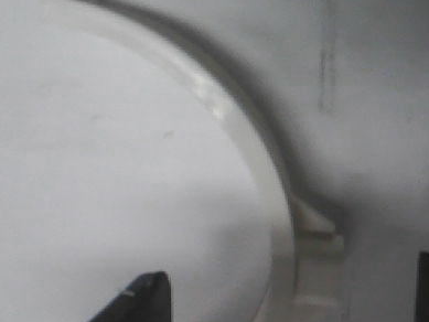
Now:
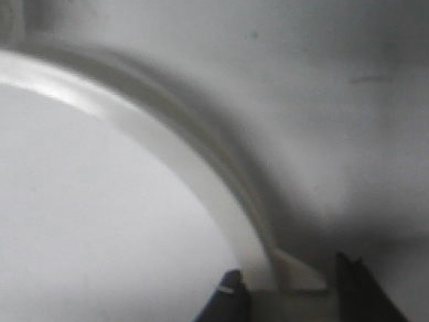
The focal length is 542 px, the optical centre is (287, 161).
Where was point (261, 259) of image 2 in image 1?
moved
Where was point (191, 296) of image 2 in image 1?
out of view
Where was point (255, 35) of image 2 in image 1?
out of view
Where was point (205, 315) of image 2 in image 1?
on the gripper
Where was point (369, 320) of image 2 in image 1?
on the gripper
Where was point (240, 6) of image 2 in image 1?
out of view
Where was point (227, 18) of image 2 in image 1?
out of view
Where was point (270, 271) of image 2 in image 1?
on the gripper
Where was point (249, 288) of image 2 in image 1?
on the gripper
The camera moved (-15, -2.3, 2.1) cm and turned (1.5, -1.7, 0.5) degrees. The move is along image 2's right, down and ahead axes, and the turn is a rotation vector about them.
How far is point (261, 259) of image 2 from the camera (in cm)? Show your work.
Match in image 1: it moved, so can't triangulate
Depth by eye ≈ 11.4 cm
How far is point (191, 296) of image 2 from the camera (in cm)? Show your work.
Match in image 1: out of view, so can't triangulate
Depth by eye ≈ 13.2 cm
